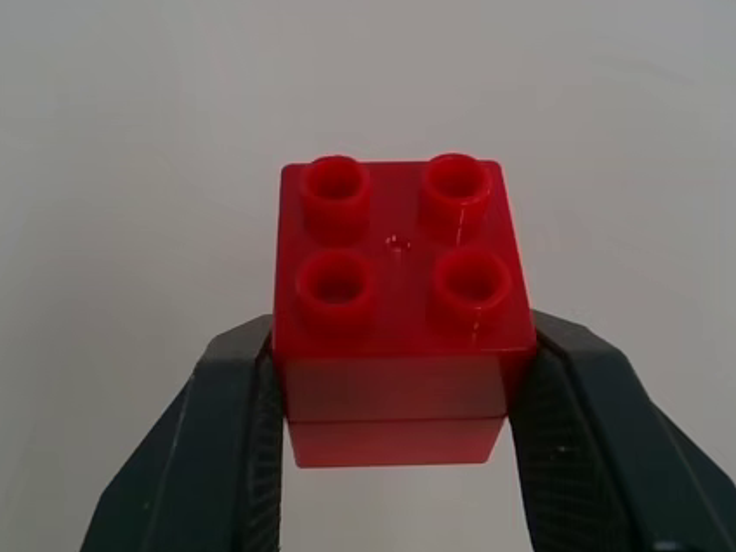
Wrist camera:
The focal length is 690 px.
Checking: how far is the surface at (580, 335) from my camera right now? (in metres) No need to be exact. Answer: I'd say 0.08m.
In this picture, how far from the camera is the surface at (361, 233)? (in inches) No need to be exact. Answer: Roughly 3in from the viewpoint.
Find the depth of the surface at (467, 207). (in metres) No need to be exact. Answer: The surface at (467, 207) sits about 0.09m away.
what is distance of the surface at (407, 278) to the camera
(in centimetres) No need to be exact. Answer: Close to 9cm.
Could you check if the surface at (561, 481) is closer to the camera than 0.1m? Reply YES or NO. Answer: YES
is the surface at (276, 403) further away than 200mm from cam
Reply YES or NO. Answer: NO
